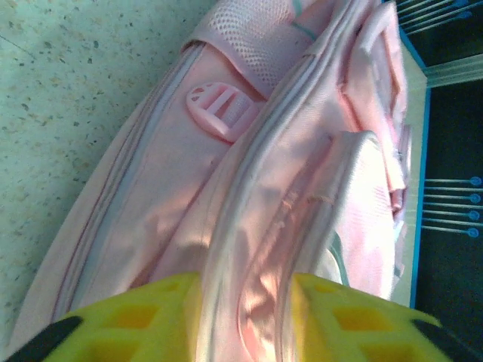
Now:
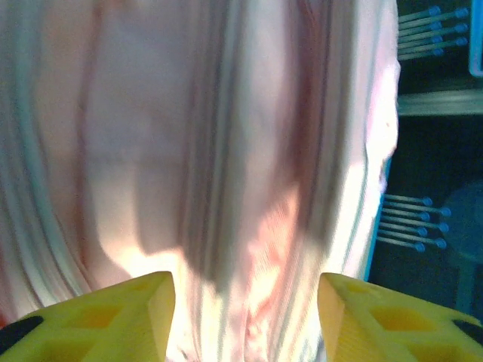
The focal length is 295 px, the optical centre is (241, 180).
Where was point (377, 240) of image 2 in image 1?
[423, 229]
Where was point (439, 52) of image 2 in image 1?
[466, 15]
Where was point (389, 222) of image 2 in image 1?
[435, 208]
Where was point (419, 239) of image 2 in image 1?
[471, 224]
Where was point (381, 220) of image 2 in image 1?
[425, 208]
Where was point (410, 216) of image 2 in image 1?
[458, 199]
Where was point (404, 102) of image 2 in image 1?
[437, 72]
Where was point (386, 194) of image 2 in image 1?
[427, 179]
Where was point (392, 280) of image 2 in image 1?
[446, 271]
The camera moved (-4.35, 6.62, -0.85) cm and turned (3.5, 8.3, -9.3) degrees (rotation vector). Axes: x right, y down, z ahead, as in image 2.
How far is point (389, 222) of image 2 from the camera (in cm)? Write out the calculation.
Same point in image 1: (435, 208)
Lens distortion: small
Corrected for the turn = (435, 208) rotated by (-3.5, -8.3, 9.3) degrees = (373, 249)
Shift in y = 249 - 222 = 27 px
Pixels from centre = 249 - 180 = 69 px
Depth = (focal length * move down - pixels from centre * move ahead) / shift = (295 * 6.62 - 69 * (-0.85)) / 27 = (1952.9 - (-58.65)) / 27 = 2011.55 / 27 = 74.5 cm
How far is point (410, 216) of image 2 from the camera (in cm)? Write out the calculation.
Same point in image 1: (458, 199)
Lens distortion: small
Corrected for the turn = (458, 199) rotated by (-3.5, -8.3, 9.3) degrees = (393, 244)
Shift in y = 244 - 216 = 28 px
Pixels from centre = 244 - 180 = 64 px
Depth = (focal length * move down - pixels from centre * move ahead) / shift = (295 * 6.62 - 64 * (-0.85)) / 28 = (1952.9 - (-54.4)) / 28 = 2007.3 / 28 = 71.7 cm
